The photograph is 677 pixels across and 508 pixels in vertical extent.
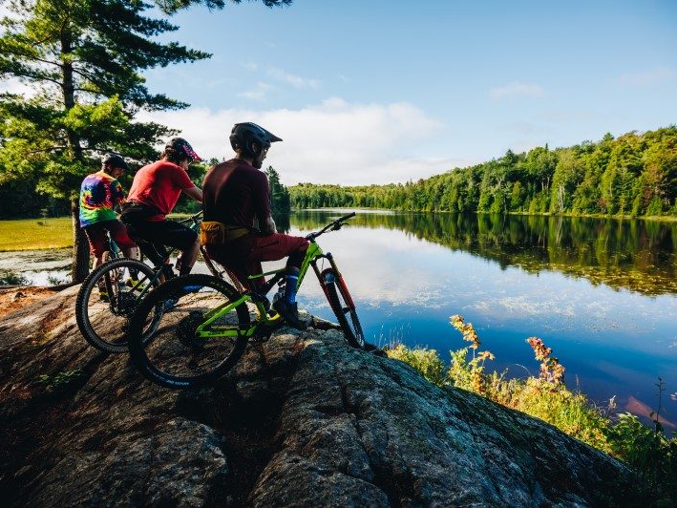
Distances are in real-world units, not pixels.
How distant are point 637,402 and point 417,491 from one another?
1315 cm

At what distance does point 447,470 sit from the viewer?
7.63ft

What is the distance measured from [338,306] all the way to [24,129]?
12077 mm

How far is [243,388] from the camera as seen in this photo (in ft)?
11.2

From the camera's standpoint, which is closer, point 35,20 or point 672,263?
point 35,20

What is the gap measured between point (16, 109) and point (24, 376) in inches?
377

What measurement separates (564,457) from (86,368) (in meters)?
5.64

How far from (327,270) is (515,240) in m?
48.6

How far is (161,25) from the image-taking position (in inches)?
449

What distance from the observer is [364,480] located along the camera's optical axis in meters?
2.19

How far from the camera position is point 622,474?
3.05 m

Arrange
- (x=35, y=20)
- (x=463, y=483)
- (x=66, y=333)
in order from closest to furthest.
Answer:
(x=463, y=483), (x=66, y=333), (x=35, y=20)

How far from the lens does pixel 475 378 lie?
8.73 metres

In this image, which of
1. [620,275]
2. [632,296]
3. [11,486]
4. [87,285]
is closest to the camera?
[11,486]

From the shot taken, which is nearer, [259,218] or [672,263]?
[259,218]

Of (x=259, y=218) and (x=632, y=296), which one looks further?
(x=632, y=296)

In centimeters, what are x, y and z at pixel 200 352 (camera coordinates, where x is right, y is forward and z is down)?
(-164, 394, 119)

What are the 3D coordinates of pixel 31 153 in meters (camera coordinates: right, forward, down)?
(-9.57, 10.55, -3.16)

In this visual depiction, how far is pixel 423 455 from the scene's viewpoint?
2446 mm

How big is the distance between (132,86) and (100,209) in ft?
32.1

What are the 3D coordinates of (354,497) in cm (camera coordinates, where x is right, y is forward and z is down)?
(11, 203, 154)

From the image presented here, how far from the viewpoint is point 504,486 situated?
2.39 metres

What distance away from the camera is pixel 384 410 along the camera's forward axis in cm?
290
